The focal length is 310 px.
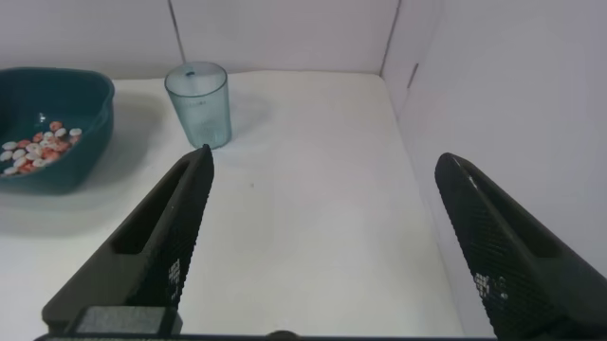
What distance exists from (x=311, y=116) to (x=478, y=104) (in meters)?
0.280

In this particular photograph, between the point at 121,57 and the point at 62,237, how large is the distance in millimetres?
376

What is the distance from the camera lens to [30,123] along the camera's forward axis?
48.4cm

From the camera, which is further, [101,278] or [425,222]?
[425,222]

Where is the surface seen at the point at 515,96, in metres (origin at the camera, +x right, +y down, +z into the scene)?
(0.189, -0.069, 0.269)

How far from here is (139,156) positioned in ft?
1.537

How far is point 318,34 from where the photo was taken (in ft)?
1.884

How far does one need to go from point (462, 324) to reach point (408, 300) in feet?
0.198

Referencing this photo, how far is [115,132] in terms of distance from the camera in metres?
0.501

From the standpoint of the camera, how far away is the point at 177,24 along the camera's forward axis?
0.549m

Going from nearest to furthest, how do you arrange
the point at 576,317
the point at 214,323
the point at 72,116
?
1. the point at 576,317
2. the point at 214,323
3. the point at 72,116

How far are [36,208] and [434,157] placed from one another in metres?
0.534

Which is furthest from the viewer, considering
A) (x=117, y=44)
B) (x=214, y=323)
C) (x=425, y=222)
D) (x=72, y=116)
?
(x=117, y=44)

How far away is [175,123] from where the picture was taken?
1.698ft

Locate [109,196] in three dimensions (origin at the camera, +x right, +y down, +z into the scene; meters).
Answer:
(-0.264, 0.031, 0.421)

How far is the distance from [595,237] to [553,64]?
12.9 centimetres

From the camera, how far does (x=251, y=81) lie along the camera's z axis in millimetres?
601

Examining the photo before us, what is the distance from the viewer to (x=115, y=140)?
488 mm

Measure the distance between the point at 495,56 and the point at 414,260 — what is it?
242 millimetres

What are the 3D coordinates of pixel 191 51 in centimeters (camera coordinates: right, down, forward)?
(-21.3, -23.7, 59.2)

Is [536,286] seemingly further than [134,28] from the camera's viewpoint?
No

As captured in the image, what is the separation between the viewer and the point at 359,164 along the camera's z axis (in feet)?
1.565

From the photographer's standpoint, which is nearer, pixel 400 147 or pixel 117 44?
pixel 400 147
